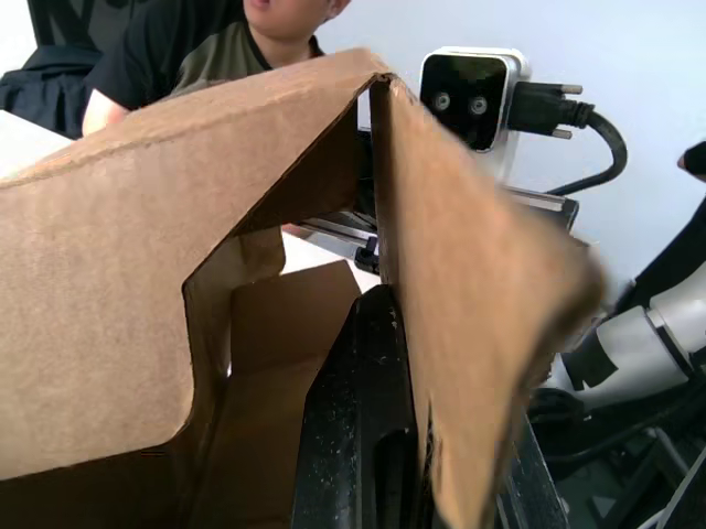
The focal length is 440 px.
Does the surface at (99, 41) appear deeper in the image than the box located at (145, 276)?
yes
